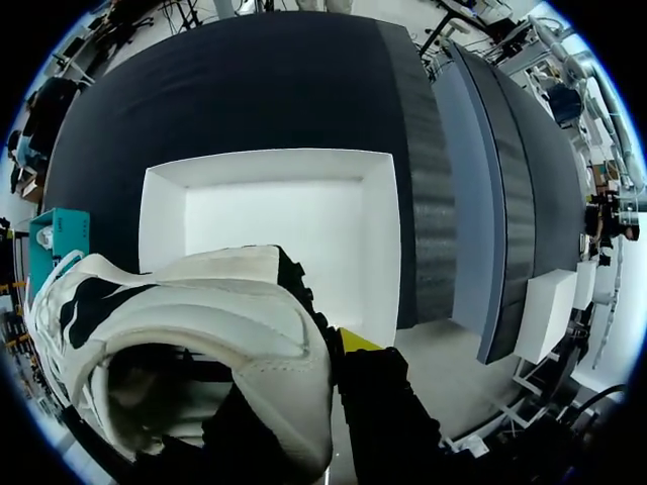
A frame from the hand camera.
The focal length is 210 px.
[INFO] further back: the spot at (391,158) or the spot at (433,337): spot at (433,337)
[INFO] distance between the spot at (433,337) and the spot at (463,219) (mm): 1019
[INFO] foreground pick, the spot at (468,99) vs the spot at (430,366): spot at (468,99)
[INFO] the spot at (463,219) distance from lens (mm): 672
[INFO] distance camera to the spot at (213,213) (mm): 381
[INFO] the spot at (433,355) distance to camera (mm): 1302
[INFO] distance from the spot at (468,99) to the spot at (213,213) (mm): 921
